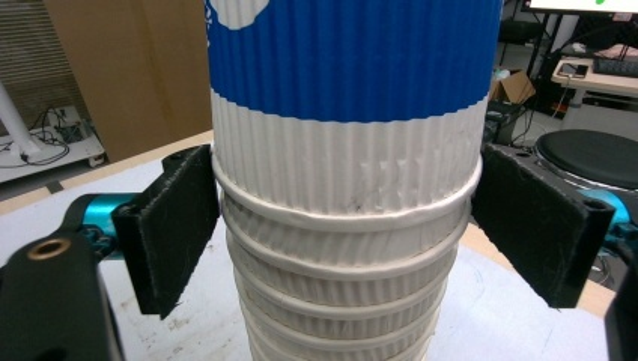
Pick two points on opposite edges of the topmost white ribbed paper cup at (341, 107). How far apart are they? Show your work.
True size ≈ 5.7 cm
Endpoints: (214, 107), (485, 107)
Size in the image = 485 − 214 = 271 px
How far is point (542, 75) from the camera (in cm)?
235.8
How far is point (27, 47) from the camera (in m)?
1.946
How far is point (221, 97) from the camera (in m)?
0.067
